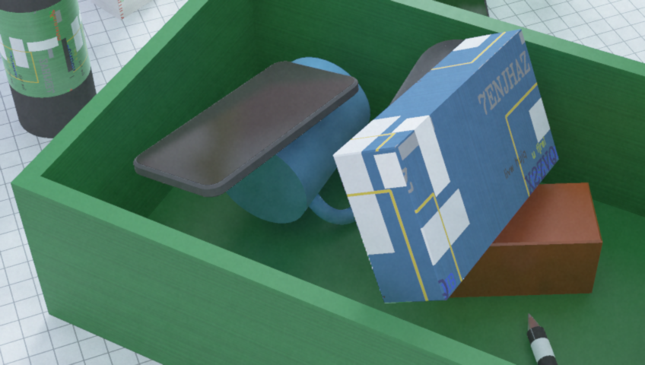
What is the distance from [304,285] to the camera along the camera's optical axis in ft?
2.091

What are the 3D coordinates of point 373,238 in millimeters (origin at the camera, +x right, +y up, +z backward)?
(26, -29, -636)

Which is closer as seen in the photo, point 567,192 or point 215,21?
point 567,192

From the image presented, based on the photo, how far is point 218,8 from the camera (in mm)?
827

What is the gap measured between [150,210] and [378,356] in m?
0.260

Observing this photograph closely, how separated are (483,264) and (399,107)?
0.453 ft

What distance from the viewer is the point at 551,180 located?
843 mm

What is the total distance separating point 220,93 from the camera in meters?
0.871

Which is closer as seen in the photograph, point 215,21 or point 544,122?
point 544,122

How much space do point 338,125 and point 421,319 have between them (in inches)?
5.39

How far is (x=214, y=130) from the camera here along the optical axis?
0.744 m

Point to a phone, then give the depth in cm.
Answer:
(245, 128), 74.1 cm

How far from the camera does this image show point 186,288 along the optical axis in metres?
0.678

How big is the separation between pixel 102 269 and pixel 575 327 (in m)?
0.292

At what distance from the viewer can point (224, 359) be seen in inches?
27.94

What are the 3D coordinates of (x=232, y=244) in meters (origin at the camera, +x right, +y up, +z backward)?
(-0.060, -0.041, -0.815)

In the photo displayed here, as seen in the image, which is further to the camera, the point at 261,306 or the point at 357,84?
the point at 357,84

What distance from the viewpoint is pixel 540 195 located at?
77.0 cm
